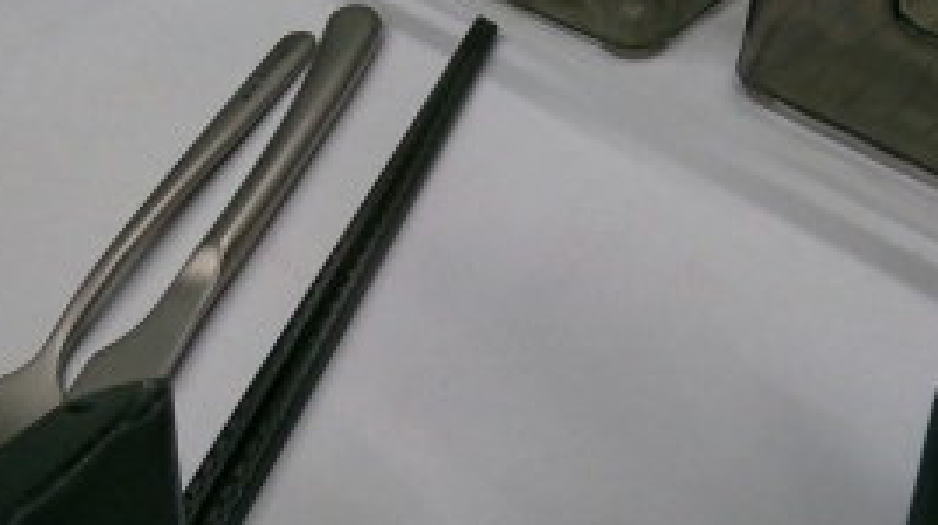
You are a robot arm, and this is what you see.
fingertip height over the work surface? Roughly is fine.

The tool tip's height over the work surface is 36mm.

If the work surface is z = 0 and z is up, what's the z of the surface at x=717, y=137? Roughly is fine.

The surface at x=717, y=137 is 0mm above the work surface.

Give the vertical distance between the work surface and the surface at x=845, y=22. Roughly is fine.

The surface at x=845, y=22 is 29mm above the work surface.

